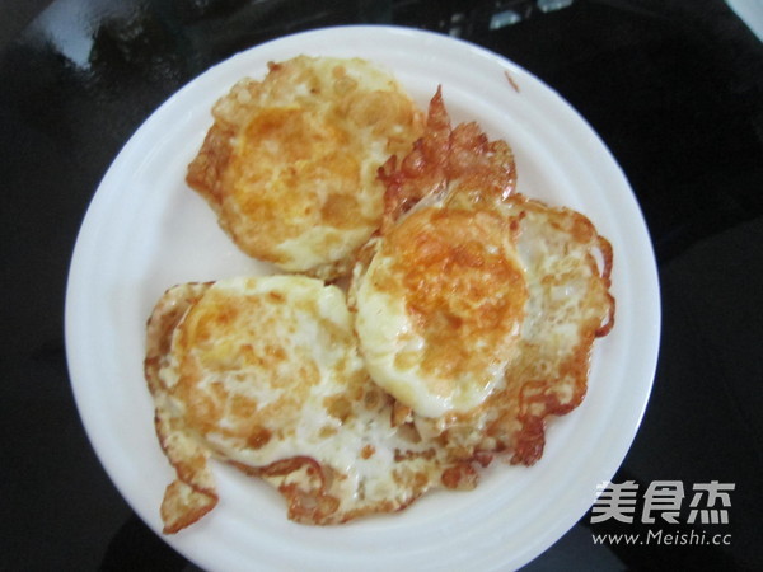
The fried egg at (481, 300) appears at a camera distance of 32 centimetres.
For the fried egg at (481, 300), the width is 9 centimetres.
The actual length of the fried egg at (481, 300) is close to 14 centimetres.
